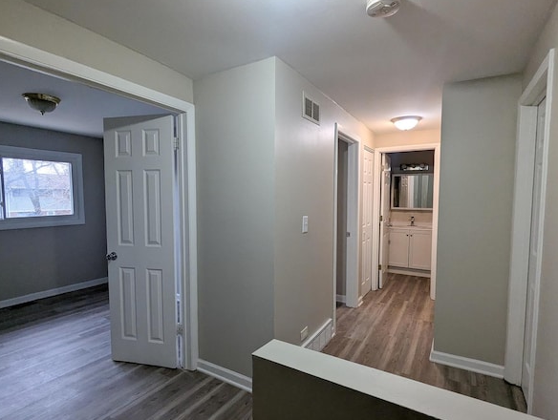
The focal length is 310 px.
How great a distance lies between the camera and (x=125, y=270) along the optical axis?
253 centimetres

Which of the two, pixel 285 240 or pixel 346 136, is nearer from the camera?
pixel 285 240

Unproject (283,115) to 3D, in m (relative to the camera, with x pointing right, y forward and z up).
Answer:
(0.03, 2.16, 0.66)

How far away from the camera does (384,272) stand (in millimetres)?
5143

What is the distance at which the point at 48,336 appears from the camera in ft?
9.95

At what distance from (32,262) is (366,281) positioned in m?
4.67

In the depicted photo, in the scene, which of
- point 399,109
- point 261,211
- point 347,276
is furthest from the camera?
point 347,276

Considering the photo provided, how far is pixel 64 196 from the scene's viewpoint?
4.43 metres

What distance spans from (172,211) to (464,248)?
2379mm

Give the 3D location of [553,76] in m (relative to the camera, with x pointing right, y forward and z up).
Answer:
(1.33, 1.54, 0.64)

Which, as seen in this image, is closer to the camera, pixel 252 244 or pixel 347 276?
pixel 252 244

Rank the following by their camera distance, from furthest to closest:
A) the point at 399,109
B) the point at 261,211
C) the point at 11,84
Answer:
the point at 399,109
the point at 11,84
the point at 261,211

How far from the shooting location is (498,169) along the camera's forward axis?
2.43m

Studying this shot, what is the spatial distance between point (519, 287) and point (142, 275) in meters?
2.88

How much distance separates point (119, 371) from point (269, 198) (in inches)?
75.1

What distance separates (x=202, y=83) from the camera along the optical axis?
238 centimetres

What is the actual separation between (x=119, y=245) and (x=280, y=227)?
4.62ft

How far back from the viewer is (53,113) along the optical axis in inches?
134

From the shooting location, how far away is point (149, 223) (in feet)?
8.05

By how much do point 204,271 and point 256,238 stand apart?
0.58m

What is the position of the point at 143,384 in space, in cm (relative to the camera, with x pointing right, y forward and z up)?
(-104, 228, -134)

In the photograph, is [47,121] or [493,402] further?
[47,121]

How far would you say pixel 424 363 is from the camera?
8.70ft
